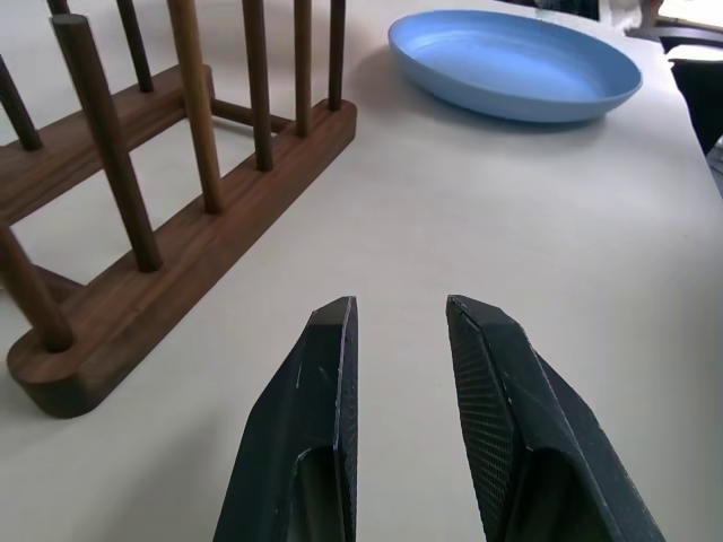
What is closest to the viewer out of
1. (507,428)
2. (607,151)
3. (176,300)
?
(507,428)

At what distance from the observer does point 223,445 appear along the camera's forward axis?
0.14 metres

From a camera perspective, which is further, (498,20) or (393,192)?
(498,20)

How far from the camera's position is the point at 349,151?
271mm

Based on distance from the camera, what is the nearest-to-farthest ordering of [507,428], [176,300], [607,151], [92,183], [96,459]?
1. [507,428]
2. [96,459]
3. [176,300]
4. [92,183]
5. [607,151]

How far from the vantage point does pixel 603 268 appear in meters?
0.22

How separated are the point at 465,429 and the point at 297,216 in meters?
0.16

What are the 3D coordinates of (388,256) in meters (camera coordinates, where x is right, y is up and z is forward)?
(0.013, 0.007, 0.208)

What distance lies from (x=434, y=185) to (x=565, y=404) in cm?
20.1

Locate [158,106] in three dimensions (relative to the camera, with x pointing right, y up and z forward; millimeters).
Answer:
(-120, 99, 264)

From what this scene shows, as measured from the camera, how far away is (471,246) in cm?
21.8

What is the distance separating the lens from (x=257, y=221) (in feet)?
0.67

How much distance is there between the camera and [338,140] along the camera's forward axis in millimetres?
259

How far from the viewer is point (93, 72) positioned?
117 mm

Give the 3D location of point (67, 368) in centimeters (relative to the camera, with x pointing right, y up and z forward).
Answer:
(-8.7, -2.9, 13.1)

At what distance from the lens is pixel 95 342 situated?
13.7cm

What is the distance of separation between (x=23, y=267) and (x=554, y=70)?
1.402 ft

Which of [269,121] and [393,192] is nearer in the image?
[269,121]

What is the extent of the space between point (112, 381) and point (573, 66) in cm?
43.4

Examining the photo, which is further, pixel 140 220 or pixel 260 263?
pixel 260 263

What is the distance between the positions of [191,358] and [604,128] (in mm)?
329

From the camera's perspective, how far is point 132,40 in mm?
253

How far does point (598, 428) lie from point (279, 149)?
0.20m
